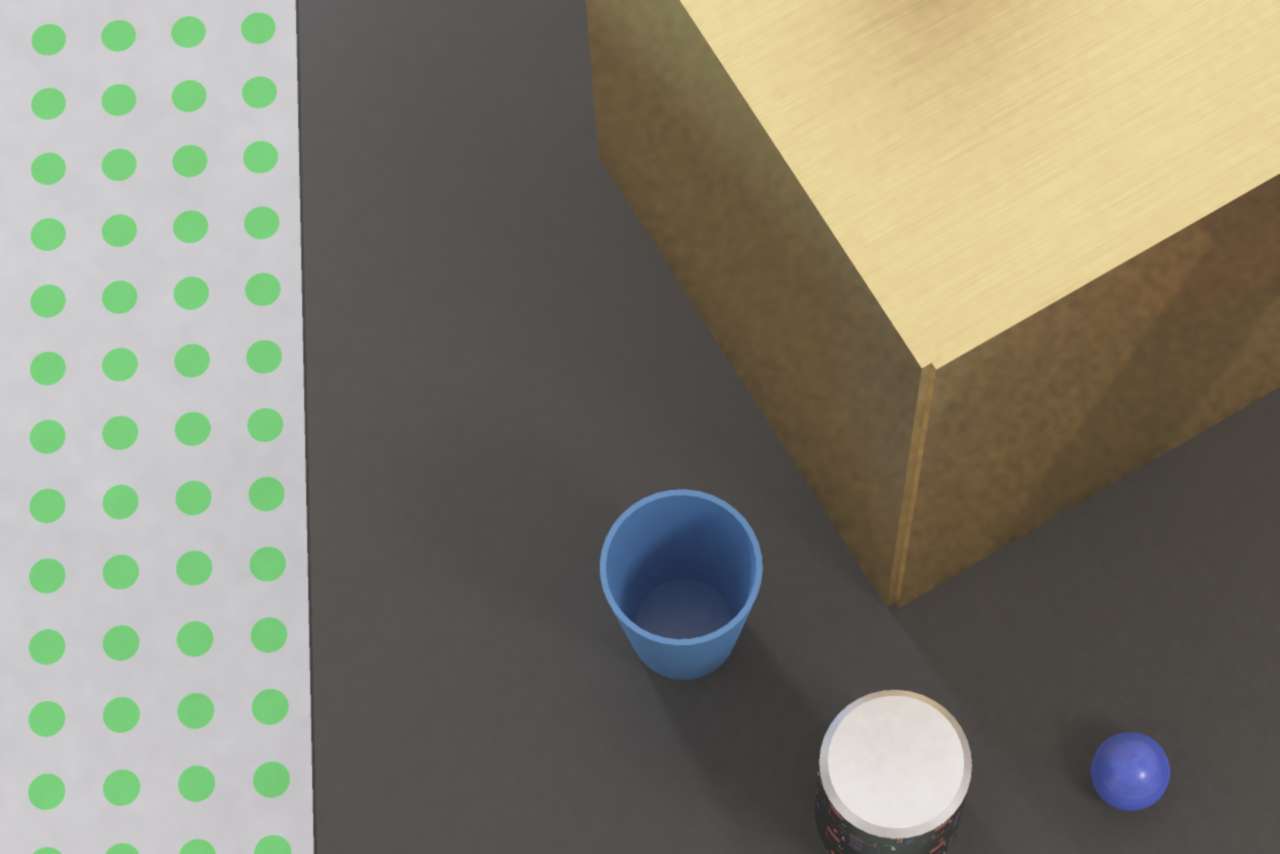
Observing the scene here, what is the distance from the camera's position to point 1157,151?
1611mm

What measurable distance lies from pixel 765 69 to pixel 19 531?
1.397m

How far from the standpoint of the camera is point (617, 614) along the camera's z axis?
1.817 m

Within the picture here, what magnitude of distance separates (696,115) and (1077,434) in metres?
0.255

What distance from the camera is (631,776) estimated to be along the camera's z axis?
1904 millimetres

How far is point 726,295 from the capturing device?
74.39 inches

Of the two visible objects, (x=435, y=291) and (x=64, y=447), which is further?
(x=64, y=447)

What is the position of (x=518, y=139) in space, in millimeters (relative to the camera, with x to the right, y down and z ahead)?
(-67, -157, 2021)

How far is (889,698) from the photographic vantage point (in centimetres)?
180.1

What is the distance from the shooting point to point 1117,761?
186.2cm

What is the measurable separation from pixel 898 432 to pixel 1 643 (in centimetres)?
133.7

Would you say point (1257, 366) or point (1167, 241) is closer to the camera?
point (1167, 241)

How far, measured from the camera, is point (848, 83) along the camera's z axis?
5.330ft

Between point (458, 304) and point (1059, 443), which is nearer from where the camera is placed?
point (1059, 443)

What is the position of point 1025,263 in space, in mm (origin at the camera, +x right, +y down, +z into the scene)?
(167, -71, 1595)

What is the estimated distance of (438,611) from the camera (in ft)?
6.347

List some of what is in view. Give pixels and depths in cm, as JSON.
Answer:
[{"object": "cup", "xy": [681, 579], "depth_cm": 193.3}]

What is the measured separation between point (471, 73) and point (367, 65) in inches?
2.28
